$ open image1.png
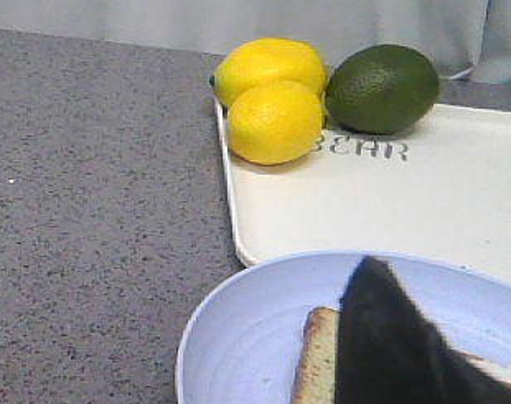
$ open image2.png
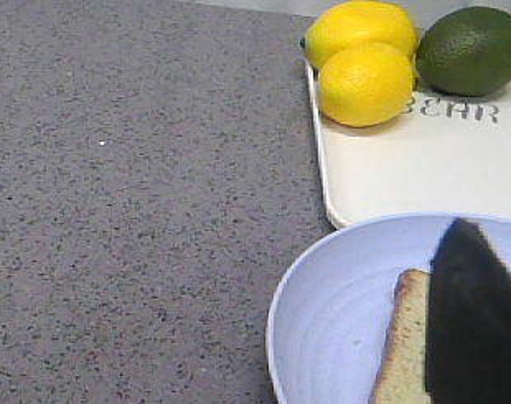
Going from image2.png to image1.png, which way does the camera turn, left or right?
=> right
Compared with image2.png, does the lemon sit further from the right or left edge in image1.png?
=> right
